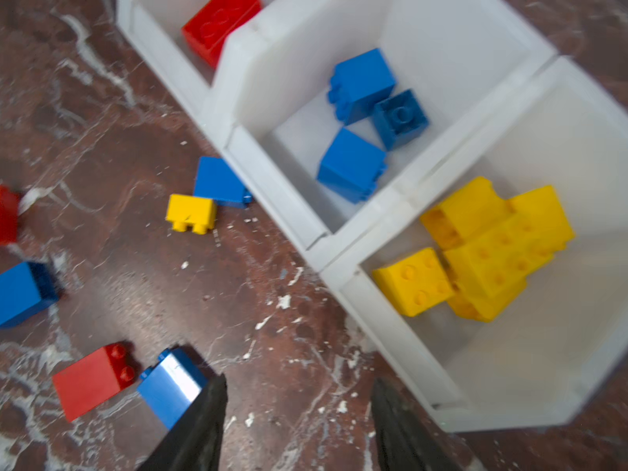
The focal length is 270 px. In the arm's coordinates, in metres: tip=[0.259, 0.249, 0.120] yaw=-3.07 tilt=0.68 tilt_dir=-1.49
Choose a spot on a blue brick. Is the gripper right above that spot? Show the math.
Blue brick: pixel (172, 383)
Where the gripper would land: (293, 340)
Offset right in the picture ≈ -0.082 m
Offset up in the picture ≈ -0.023 m
Picture right, in the arm's axes = (cos(yaw), sin(yaw)) = (cos(-3.07), sin(-3.07)) = (-0.997, -0.072)
Picture up, in the arm's axes = (-sin(yaw), cos(yaw)) = (0.072, -0.997)
Move = offset right × picture right + offset up × picture up = -0.082 × (-0.997, -0.072) + (-0.023) × (0.072, -0.997) = (0.080, 0.029) m
Target = tip + move = (0.259, 0.249) + (0.080, 0.029) = (0.339, 0.278) m
Length of the move = √(0.080² + 0.029²) = 0.085 m
Lined up (within 0.02 m)? 0.085 ≥ 0.02, so no
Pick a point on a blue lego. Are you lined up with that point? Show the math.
Blue lego: pixel (364, 82)
Where the gripper would land: (293, 340)
Offset right in the picture ≈ 0.054 m
Offset up in the picture ≈ 0.178 m
Picture right, in the arm's axes = (cos(yaw), sin(yaw)) = (cos(-3.07), sin(-3.07)) = (-0.997, -0.072)
Picture up, in the arm's axes = (-sin(yaw), cos(yaw)) = (0.072, -0.997)
Move = offset right × picture right + offset up × picture up = 0.054 × (-0.997, -0.072) + 0.178 × (0.072, -0.997) = (-0.041, -0.181) m
Target = tip + move = (0.259, 0.249) + (-0.041, -0.181) = (0.218, 0.068) m
Length of the move = √((-0.041)² + (-0.181)²) = 0.186 m
Lined up (within 0.02 m)? 0.186 ≥ 0.02, so no
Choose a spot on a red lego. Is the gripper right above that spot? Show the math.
Red lego: pixel (91, 380)
Where the gripper would land: (293, 340)
Offset right in the picture ≈ -0.138 m
Offset up in the picture ≈ -0.020 m
Picture right, in the arm's axes = (cos(yaw), sin(yaw)) = (cos(-3.07), sin(-3.07)) = (-0.997, -0.072)
Picture up, in the arm's axes = (-sin(yaw), cos(yaw)) = (0.072, -0.997)
Move = offset right × picture right + offset up × picture up = -0.138 × (-0.997, -0.072) + (-0.020) × (0.072, -0.997) = (0.136, 0.030) m
Target = tip + move = (0.259, 0.249) + (0.136, 0.030) = (0.395, 0.279) m
Length of the move = √(0.136² + 0.030²) = 0.139 m
Lined up (within 0.02 m)? 0.139 ≥ 0.02, so no
